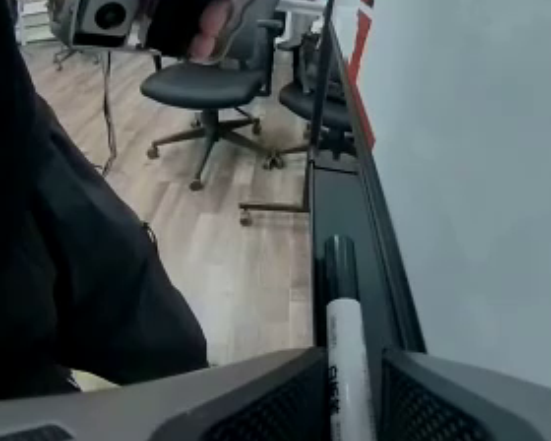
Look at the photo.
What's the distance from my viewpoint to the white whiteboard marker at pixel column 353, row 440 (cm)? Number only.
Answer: 10.1
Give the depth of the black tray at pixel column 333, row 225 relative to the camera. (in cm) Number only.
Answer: 18.7
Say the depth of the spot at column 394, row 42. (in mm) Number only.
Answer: 196
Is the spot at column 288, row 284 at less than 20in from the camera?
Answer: no
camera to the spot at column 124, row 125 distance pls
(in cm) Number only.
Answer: 195.3
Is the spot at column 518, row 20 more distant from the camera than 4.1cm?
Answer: yes
